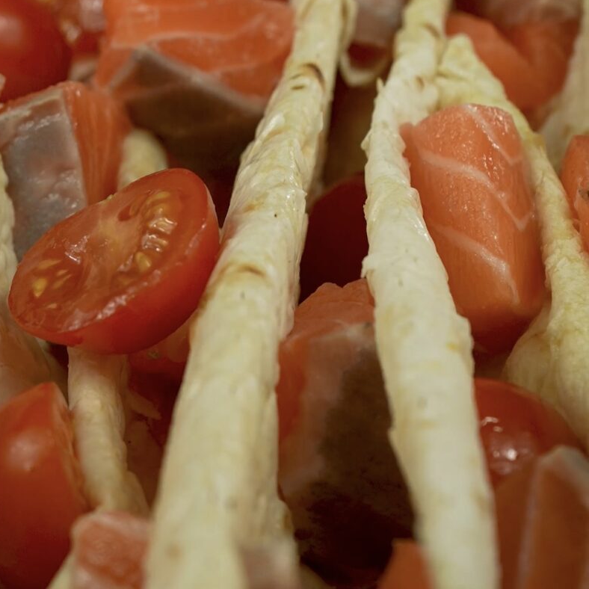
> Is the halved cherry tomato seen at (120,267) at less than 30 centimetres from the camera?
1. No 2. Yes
2. Yes
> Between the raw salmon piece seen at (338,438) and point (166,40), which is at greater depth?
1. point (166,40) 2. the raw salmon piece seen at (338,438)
1. point (166,40)
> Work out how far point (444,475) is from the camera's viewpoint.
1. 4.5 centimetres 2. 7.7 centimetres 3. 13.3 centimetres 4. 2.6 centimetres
3. 13.3 centimetres
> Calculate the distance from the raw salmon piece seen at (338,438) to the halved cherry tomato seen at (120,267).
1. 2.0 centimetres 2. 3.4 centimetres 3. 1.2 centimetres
2. 3.4 centimetres
